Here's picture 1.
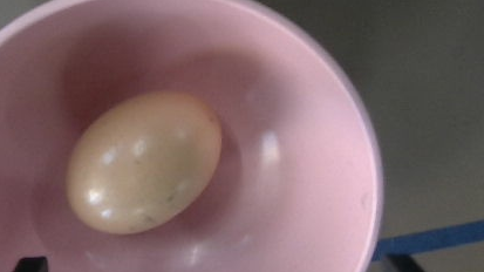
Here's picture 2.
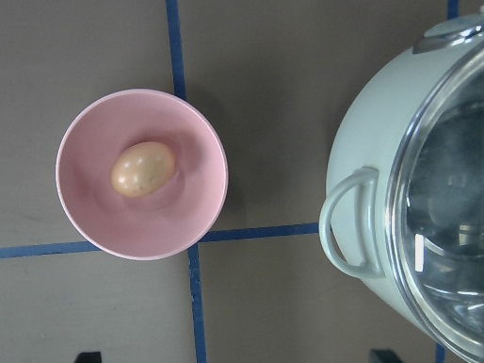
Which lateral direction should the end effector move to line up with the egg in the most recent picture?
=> left
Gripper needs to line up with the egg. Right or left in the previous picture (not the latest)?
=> left
